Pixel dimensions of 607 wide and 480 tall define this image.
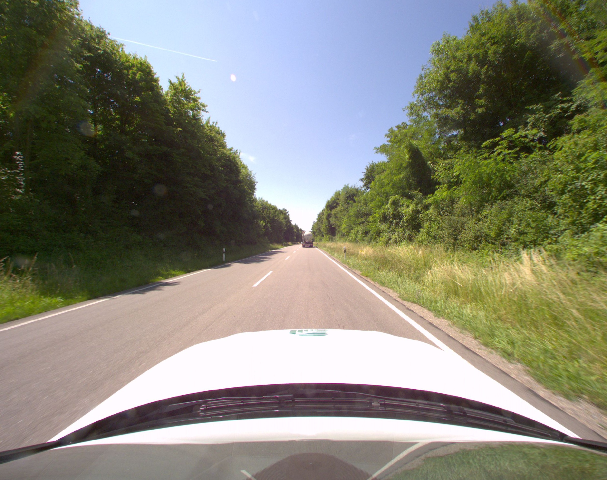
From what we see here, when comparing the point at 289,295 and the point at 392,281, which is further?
the point at 392,281

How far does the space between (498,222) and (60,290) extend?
15544 mm

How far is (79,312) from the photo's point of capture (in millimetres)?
5454

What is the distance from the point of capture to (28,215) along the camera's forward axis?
33.9 ft

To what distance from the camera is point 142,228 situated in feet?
56.6

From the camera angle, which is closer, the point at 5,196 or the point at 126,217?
the point at 5,196

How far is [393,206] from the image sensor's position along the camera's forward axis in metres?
19.3

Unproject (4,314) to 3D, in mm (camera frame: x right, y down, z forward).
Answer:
(-6579, 1619, 5267)

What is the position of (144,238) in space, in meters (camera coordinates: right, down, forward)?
(-11.51, -0.09, 17.25)

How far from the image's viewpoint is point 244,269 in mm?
13369

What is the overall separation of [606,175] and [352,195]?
115 ft

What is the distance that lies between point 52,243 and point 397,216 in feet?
70.5

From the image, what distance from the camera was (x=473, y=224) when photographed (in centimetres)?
1049

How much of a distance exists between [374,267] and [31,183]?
54.7 ft

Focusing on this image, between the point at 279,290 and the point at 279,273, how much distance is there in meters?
3.71

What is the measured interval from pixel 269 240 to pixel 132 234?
51.7m

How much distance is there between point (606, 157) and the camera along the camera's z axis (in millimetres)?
5942

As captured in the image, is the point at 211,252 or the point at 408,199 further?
the point at 211,252

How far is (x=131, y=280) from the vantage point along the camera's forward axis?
9.36m

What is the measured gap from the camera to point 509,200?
29.8 feet

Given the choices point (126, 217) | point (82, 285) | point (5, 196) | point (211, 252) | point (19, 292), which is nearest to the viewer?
point (19, 292)

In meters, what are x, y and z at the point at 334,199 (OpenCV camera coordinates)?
(8.18, -10.40, 61.04)

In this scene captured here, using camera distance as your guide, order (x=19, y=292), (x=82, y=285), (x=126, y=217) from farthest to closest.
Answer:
(x=126, y=217), (x=82, y=285), (x=19, y=292)
